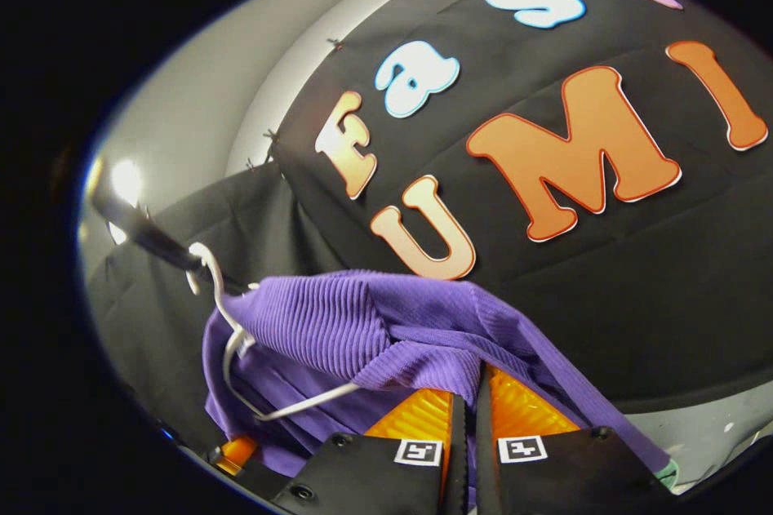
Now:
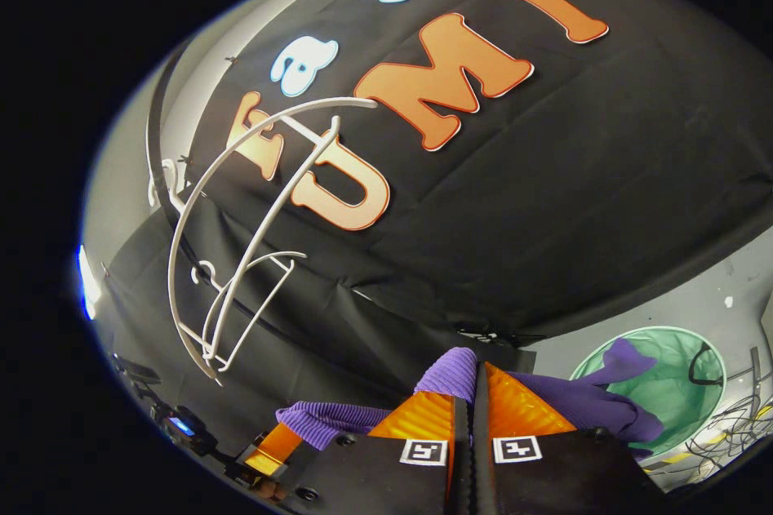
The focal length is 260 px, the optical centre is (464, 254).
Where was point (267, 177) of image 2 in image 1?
[351, 195]
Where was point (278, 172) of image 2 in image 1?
[364, 195]
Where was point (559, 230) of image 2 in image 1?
[625, 346]
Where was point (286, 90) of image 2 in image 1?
[390, 105]
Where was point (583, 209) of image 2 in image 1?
[657, 334]
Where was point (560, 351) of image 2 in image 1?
hidden
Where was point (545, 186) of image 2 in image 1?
[634, 306]
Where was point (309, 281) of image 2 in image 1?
hidden
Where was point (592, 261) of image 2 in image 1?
[639, 377]
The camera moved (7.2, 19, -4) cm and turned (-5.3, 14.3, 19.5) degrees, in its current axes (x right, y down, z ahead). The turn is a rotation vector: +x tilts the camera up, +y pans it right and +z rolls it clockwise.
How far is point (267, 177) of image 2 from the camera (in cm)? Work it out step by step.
Same point in image 1: (351, 195)
Lens distortion: too large to triangulate
Estimated depth ≈ 68.0 cm
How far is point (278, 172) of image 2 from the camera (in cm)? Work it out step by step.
Same point in image 1: (364, 195)
Lens distortion: too large to triangulate
Estimated depth ≈ 67.0 cm
